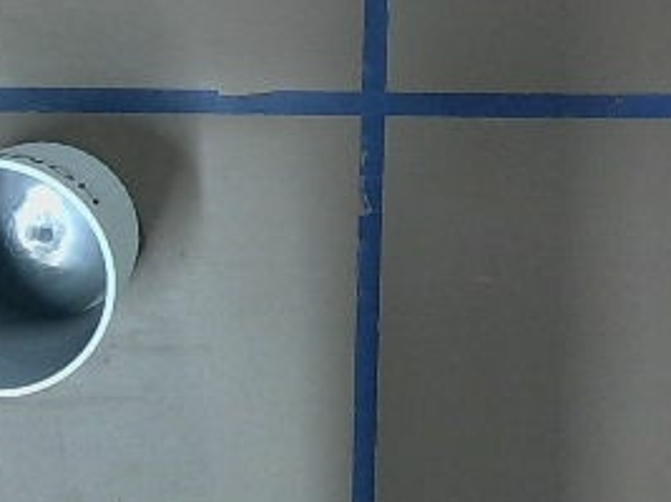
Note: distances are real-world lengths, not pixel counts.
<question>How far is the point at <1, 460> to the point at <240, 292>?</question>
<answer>The point at <1, 460> and the point at <240, 292> are 12.8 cm apart.</answer>
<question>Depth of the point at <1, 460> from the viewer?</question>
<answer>The z-distance from the camera to the point at <1, 460> is 50.2 cm.</answer>
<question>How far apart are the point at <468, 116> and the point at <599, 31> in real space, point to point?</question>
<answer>Measured point to point, the point at <468, 116> and the point at <599, 31> are 6.3 cm apart.</answer>
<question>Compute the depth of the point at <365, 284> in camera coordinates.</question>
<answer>In camera coordinates, the point at <365, 284> has a depth of 49.5 cm.</answer>
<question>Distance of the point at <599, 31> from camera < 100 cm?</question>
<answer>yes</answer>
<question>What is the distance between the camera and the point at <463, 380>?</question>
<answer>By my estimate, the point at <463, 380> is 50.5 cm from the camera.</answer>
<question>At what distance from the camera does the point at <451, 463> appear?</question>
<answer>The depth of the point at <451, 463> is 51.1 cm.</answer>
